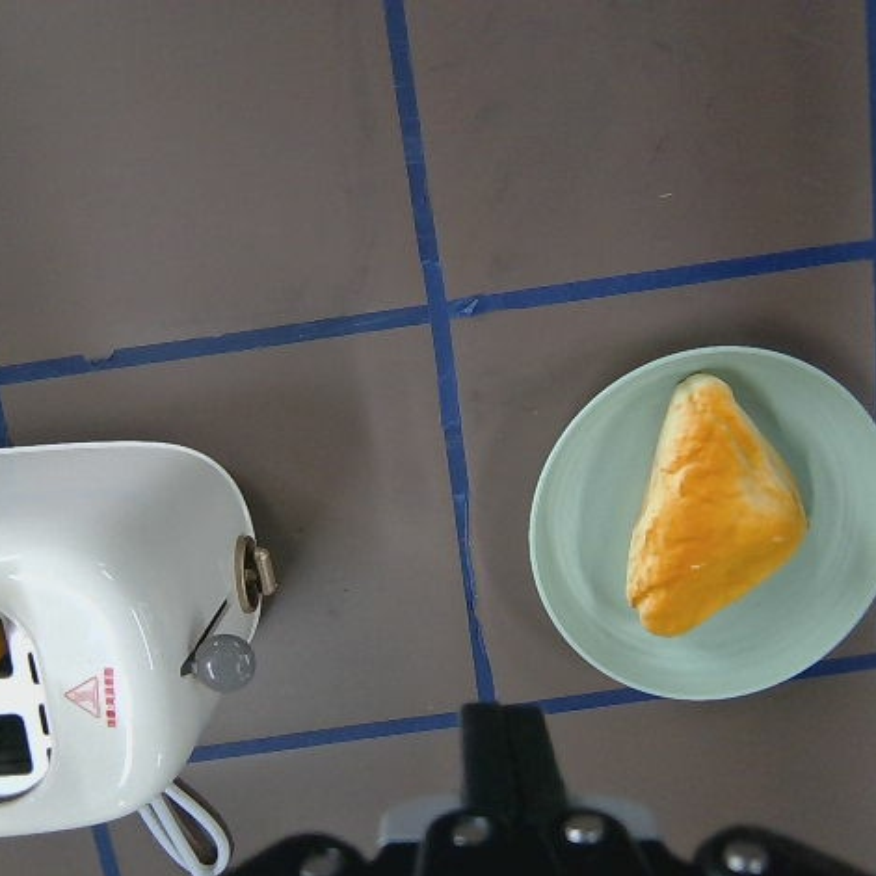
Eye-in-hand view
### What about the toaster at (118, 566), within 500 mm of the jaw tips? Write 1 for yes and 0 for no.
1

